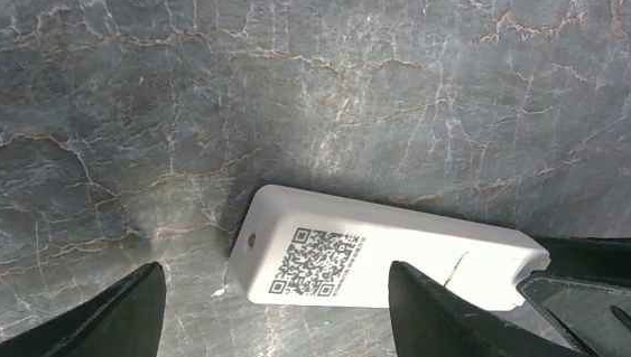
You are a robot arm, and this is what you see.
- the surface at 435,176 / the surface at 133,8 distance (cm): 12.7
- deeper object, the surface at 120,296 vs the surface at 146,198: surface at 146,198
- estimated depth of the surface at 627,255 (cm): 22.8
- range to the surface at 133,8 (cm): 11.7
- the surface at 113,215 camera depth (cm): 13.8
